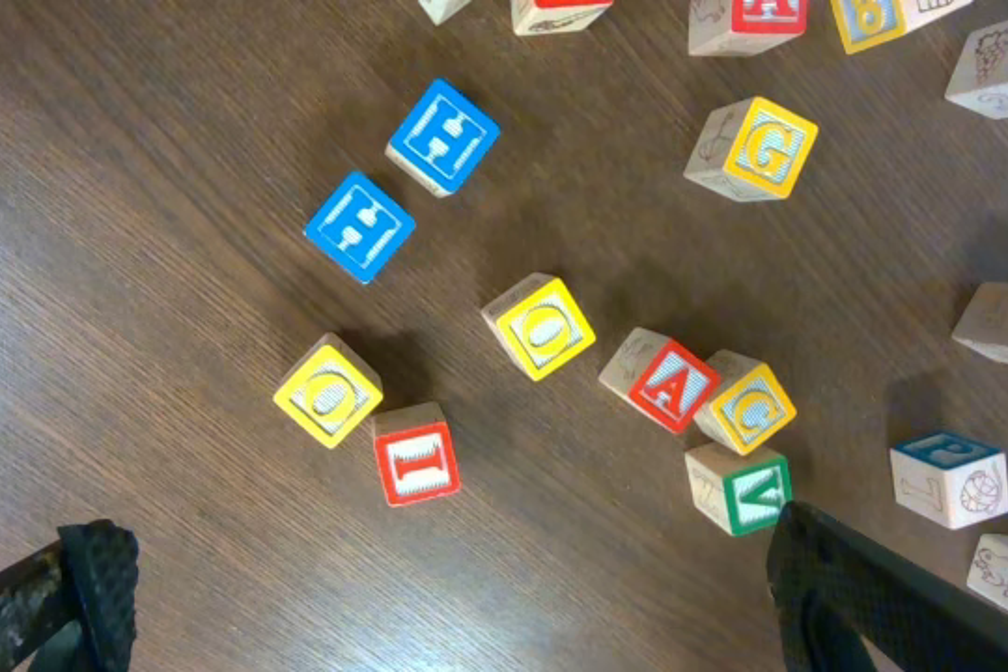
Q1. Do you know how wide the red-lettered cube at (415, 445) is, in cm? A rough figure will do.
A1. around 3 cm

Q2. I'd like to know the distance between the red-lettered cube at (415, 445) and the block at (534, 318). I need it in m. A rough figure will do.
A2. around 0.07 m

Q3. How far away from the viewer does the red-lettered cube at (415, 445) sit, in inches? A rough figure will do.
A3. around 9 in

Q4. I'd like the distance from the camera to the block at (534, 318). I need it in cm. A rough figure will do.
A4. around 23 cm

